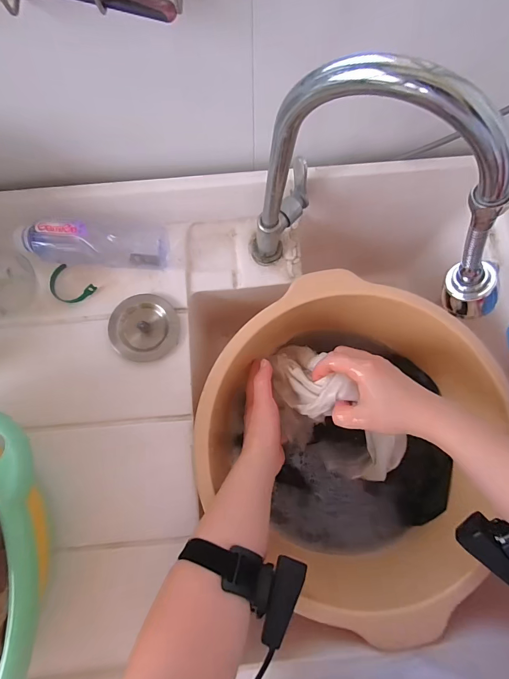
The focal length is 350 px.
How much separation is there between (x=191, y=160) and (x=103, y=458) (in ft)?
1.392

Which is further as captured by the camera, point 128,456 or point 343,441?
point 343,441

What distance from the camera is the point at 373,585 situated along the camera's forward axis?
0.479m

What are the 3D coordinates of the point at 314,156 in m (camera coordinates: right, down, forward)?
(0.076, -0.230, 0.433)

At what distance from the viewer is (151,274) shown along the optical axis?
464 mm

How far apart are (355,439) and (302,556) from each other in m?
0.180

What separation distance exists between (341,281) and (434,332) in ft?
0.471

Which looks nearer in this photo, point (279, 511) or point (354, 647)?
point (354, 647)

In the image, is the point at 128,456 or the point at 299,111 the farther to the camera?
the point at 128,456

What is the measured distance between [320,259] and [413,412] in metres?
0.443

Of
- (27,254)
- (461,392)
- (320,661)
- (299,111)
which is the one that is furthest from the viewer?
(461,392)

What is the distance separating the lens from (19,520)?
264 mm

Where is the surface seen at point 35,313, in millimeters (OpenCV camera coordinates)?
(-281, -34, 443)

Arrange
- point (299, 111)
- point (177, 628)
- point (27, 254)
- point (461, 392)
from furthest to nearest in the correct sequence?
1. point (461, 392)
2. point (27, 254)
3. point (177, 628)
4. point (299, 111)

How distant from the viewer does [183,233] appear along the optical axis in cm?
47.3

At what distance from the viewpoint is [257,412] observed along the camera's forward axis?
0.398 metres

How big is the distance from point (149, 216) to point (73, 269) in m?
0.124

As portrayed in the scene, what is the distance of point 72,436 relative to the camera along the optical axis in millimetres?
392

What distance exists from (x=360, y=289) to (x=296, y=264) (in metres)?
0.091

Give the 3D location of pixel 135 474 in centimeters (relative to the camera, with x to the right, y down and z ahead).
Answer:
(-14.0, 16.0, 40.8)

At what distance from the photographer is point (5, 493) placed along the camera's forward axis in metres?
0.261

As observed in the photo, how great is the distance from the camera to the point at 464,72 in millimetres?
320

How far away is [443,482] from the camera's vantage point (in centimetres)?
47.1
